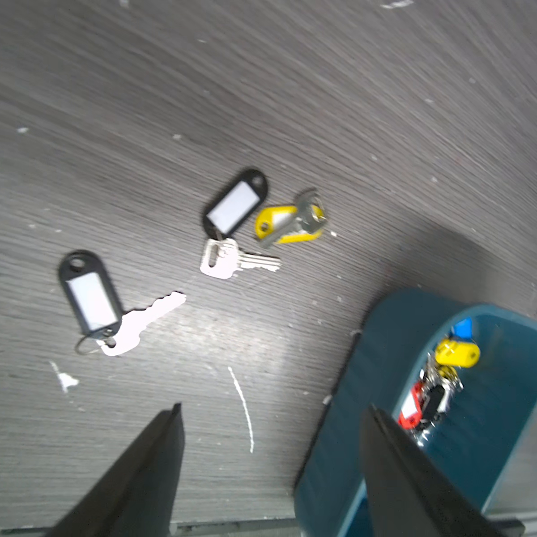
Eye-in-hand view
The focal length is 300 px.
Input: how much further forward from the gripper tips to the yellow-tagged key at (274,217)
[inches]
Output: about 4.8 inches
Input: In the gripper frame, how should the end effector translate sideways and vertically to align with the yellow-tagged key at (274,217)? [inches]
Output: 0.3 inches right, 0.9 inches up
